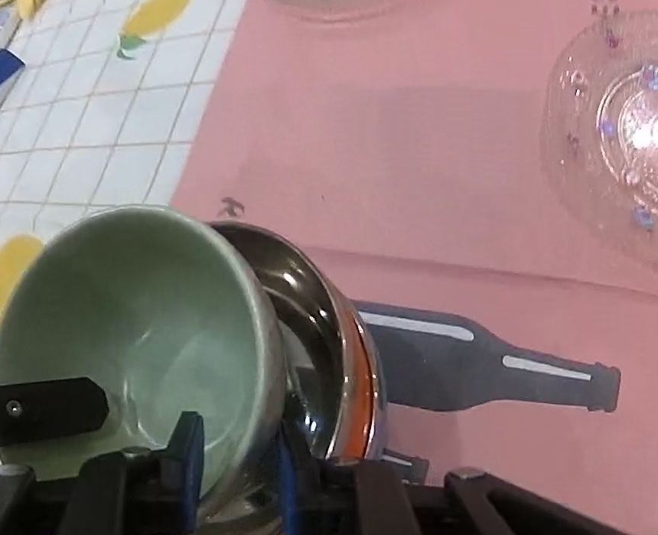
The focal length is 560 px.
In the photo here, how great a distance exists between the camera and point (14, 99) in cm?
47.0

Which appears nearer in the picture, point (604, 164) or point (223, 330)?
point (223, 330)

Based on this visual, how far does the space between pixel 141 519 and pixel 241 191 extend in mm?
259

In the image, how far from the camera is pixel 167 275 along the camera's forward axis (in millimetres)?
168

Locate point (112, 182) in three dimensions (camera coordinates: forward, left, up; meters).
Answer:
(0.372, 0.147, 0.060)

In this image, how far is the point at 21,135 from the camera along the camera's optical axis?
442mm

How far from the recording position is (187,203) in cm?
33.8

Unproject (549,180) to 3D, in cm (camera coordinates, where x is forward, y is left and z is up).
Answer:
(26.8, -11.0, 4.3)

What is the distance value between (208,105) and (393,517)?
33.5 centimetres

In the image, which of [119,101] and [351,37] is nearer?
[351,37]

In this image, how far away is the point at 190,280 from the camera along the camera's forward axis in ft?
0.546

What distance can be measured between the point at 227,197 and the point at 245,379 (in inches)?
7.34

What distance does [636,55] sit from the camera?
0.897 ft

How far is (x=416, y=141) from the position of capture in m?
0.301

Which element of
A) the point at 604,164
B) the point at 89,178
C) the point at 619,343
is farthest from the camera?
the point at 89,178

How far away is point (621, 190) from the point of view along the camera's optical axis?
25.3cm

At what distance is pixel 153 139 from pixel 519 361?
0.898 ft

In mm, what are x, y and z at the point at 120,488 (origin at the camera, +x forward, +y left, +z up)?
(78, 31, -34)

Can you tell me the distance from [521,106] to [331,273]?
0.136 m

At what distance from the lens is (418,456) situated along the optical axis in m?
0.242

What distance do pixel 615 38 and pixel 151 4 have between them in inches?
14.34

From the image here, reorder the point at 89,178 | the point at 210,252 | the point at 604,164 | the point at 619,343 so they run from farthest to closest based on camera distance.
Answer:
the point at 89,178 > the point at 604,164 > the point at 619,343 > the point at 210,252
